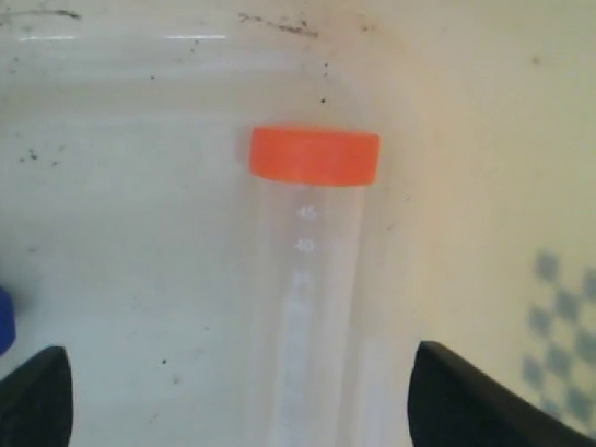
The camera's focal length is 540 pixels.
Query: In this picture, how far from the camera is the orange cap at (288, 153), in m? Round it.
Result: 0.15 m.
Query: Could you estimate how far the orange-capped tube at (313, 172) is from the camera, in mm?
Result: 147 mm.
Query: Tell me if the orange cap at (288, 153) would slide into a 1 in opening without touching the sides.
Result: Yes.
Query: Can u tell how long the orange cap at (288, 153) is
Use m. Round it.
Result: 0.04 m.
